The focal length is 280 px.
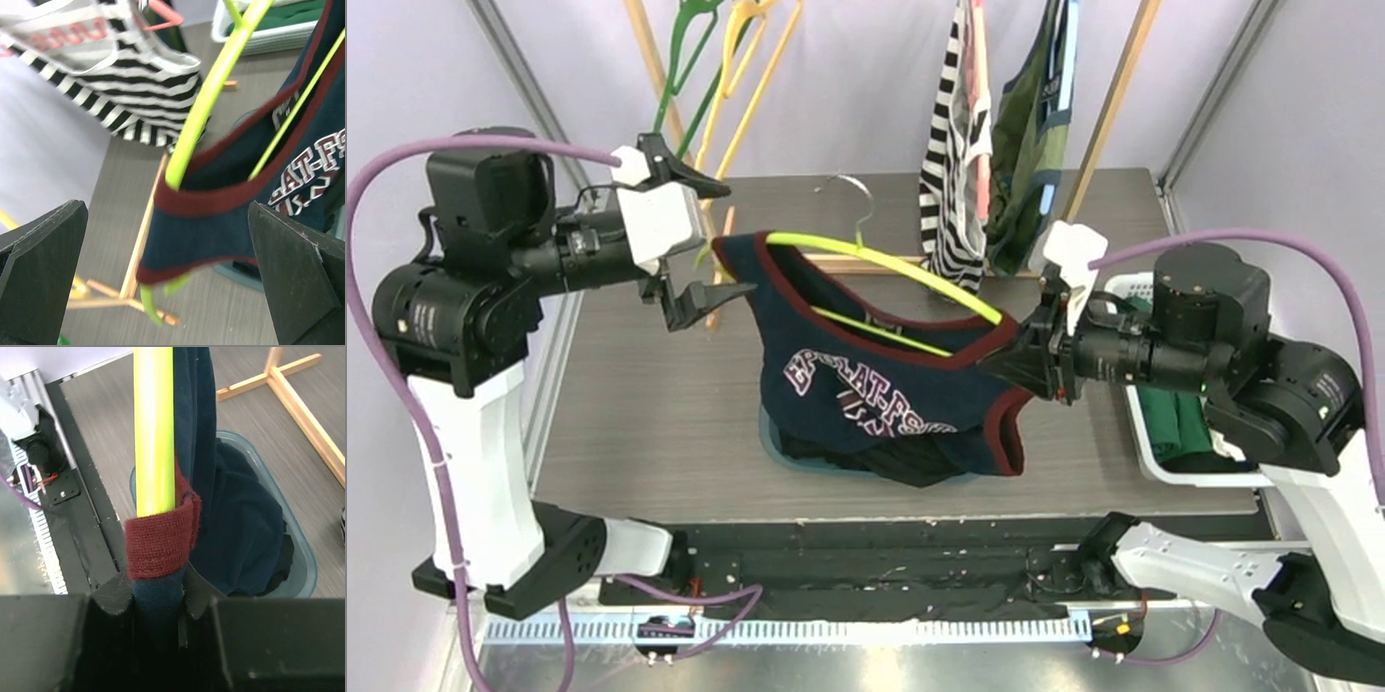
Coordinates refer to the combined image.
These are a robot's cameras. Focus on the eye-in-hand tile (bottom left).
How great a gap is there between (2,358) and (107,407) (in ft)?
0.957

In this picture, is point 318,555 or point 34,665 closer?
point 34,665

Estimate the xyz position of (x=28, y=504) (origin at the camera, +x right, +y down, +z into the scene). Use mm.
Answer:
(-317, -32, 610)

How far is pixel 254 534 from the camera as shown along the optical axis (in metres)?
0.443

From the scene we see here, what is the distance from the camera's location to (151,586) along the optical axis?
79mm

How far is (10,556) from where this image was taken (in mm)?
574

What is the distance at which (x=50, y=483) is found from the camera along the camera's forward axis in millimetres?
620

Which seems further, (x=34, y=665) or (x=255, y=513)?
(x=255, y=513)

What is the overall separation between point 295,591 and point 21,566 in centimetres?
51.7

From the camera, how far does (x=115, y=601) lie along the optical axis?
0.075 m

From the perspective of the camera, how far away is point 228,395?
669 mm

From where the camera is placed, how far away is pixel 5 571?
0.563 metres

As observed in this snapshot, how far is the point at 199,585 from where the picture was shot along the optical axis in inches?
3.57

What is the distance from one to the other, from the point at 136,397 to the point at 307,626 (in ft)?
0.238

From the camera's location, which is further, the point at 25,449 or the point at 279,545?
the point at 25,449

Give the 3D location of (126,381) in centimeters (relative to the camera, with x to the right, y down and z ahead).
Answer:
(-11.7, -35.6, 71.8)

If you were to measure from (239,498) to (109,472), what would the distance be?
30.9cm
